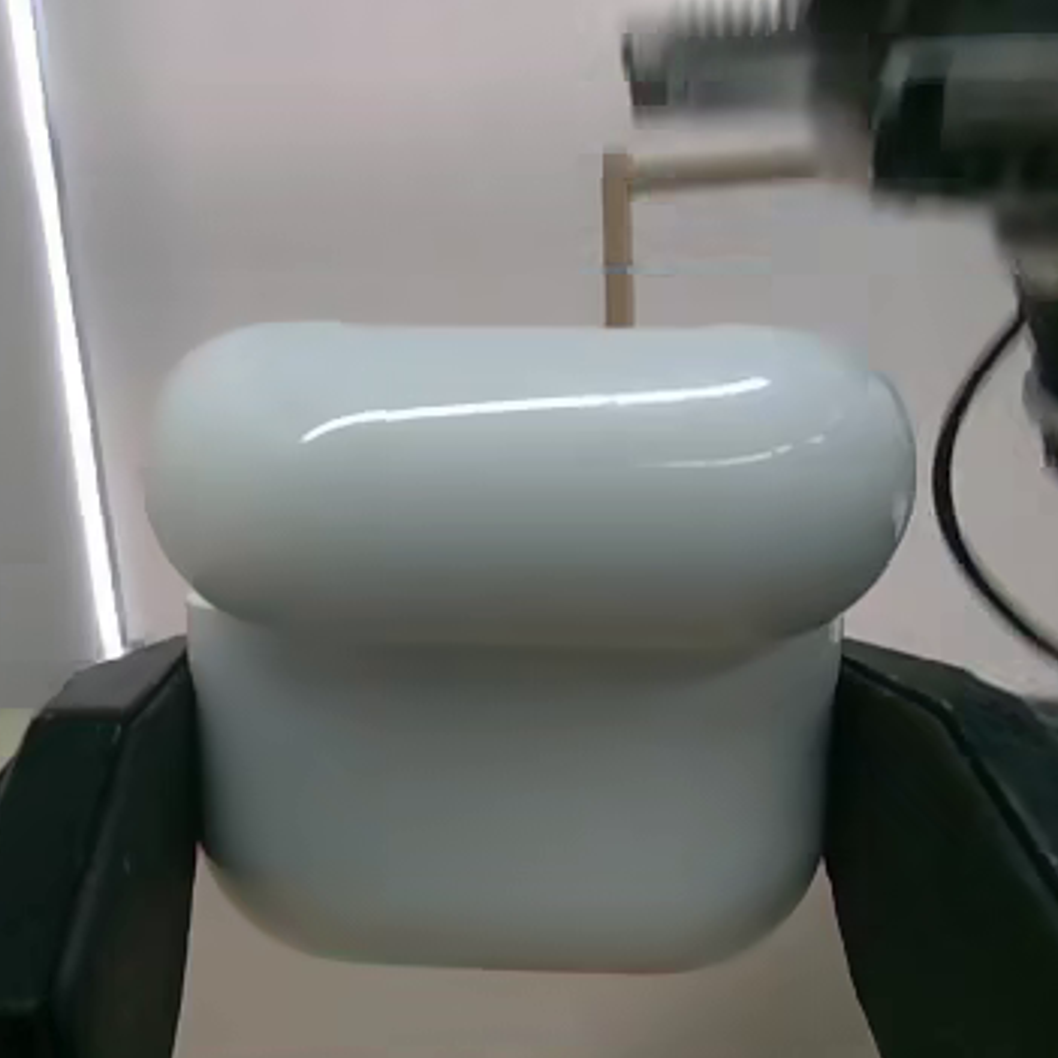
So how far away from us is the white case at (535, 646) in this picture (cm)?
Looks like 8.5 cm.

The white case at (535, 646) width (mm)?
48 mm or so.

